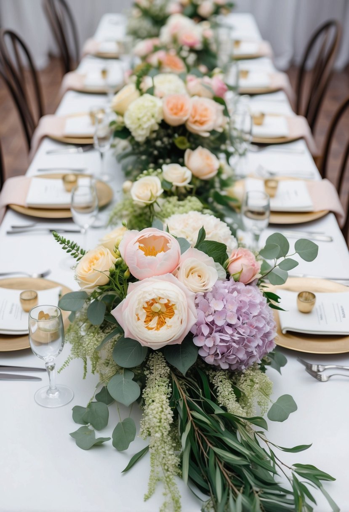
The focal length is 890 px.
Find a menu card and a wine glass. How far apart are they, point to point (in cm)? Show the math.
Menu card: pixel (50, 193), depth ≈ 260.3 cm
Wine glass: pixel (49, 352), depth ≈ 187.1 cm
Gap in the image plane ≈ 39.7 cm
Depth gap = 260.3 − 187.1 = 73.2 cm
Distance = √(gap in the image plane² + depth gap²) = √(39.7² + 73.2²) = 83.3 cm
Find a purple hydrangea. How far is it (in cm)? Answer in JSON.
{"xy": [233, 325], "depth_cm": 181.9}
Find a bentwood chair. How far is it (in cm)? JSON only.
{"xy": [319, 71], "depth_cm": 387.6}
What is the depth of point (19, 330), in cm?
204.7
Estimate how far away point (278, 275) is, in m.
1.913
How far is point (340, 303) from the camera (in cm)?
216.7
